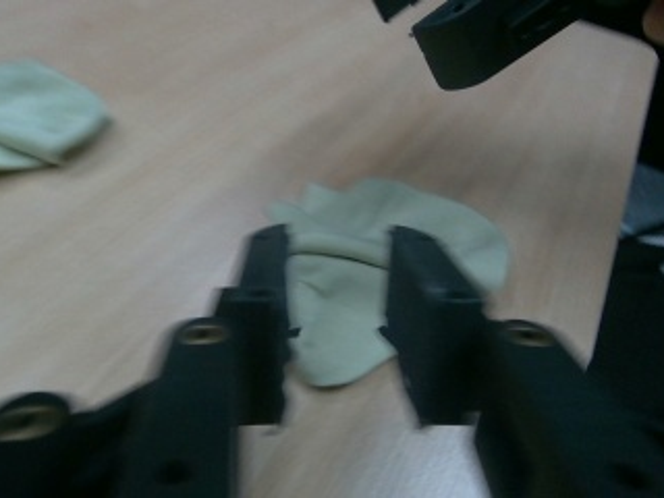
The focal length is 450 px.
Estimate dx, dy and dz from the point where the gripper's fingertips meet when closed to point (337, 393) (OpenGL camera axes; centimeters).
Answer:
(0.1, -4.3, -4.3)

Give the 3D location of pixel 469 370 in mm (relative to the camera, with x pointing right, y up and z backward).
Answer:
(24, -21, -81)

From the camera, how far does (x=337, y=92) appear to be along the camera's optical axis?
0.300 meters

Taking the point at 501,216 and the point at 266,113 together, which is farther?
the point at 266,113

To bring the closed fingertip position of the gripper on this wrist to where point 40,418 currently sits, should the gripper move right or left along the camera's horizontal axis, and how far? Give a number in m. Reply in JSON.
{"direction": "left", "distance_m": 0.039}

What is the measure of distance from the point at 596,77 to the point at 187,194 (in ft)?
1.134

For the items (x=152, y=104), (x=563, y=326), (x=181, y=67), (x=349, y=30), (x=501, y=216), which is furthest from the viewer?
(x=349, y=30)

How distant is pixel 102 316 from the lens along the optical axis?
0.161 meters

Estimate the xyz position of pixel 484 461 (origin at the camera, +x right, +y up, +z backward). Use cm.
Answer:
(2.4, -3.4, -7.4)

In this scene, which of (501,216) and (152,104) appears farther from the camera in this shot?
(152,104)

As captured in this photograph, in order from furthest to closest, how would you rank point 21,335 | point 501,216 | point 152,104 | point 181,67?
point 181,67
point 152,104
point 501,216
point 21,335

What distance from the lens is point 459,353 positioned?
8.0 centimetres

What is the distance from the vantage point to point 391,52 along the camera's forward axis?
35.7 centimetres

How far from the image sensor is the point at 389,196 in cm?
23.0

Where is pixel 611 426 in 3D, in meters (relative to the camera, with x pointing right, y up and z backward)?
(0.034, -0.022, -0.058)

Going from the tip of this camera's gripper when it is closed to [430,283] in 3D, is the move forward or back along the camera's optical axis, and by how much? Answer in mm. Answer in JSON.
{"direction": "back", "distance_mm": 31}

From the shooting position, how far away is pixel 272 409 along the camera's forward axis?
0.081m

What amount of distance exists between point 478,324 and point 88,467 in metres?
0.064

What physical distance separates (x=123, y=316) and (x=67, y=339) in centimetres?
2.0

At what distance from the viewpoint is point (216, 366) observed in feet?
0.209

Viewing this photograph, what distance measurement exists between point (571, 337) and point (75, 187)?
0.228 m

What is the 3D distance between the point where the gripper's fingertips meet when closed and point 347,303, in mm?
67

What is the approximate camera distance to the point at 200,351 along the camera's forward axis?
0.218 ft

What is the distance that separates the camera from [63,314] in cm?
15.9

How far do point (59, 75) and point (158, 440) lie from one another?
9.90 inches

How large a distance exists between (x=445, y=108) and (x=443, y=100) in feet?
0.035

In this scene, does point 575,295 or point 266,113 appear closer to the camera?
point 575,295
